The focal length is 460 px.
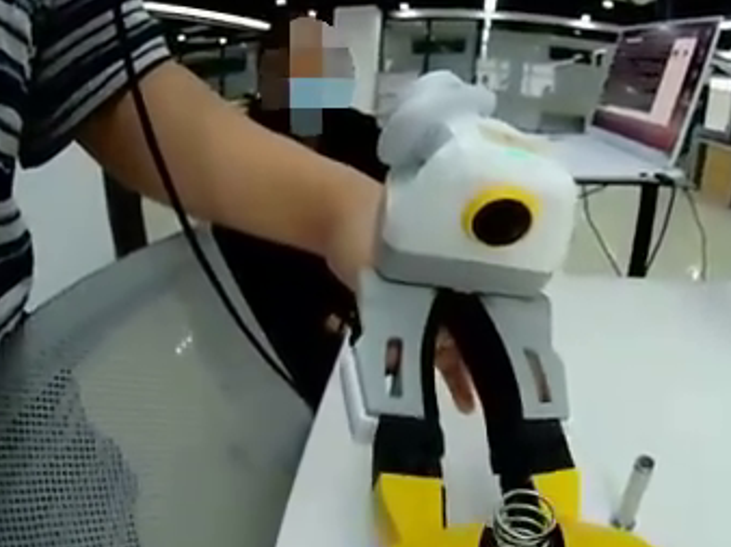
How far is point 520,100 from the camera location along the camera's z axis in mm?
5020

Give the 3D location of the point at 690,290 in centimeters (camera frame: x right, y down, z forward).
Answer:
(44.0, 1.5, 51.2)

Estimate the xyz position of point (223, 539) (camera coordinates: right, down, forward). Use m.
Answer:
(-0.099, 0.154, 0.239)

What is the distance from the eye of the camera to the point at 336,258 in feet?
0.81

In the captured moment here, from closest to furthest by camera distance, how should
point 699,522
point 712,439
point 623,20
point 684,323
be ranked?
point 699,522 < point 712,439 < point 684,323 < point 623,20

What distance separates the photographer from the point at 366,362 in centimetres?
16.9

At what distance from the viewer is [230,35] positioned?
202.05 inches

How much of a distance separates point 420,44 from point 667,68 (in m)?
5.27

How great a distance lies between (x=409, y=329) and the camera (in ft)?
0.58

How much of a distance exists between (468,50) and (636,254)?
5121 millimetres

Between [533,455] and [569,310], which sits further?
[569,310]

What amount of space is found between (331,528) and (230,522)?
66 mm

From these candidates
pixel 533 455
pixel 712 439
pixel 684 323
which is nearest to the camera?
pixel 533 455

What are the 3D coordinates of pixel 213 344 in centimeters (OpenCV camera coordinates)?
(-10.8, 4.5, 30.4)

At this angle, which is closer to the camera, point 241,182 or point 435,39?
point 241,182

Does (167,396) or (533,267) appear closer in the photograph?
(533,267)

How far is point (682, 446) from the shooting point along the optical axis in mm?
263

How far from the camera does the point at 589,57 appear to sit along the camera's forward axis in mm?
4623

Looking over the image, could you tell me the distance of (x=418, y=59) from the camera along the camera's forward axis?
525.0 cm

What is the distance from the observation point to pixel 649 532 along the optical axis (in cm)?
20.3

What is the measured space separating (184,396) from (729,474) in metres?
0.38

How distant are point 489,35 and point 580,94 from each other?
132.1 centimetres
